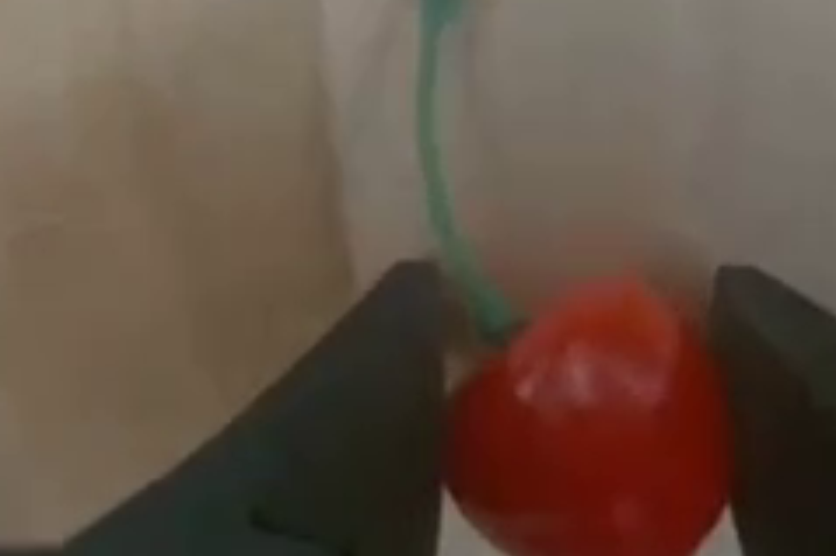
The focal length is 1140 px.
[request] Not the length, the width: how wide is the small red cherry at pixel (585, 445) in cm? Answer in JSON.
[reply] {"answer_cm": 2.5}
[request] distance camera the green stem at pixel (431, 138)
I need it in cm. Answer in JSON.
[reply] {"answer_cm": 11.0}
[request] How far away from the viewer does the small red cherry at pixel (585, 445) sit in cm? Answer in JSON.
[reply] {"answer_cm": 9.5}
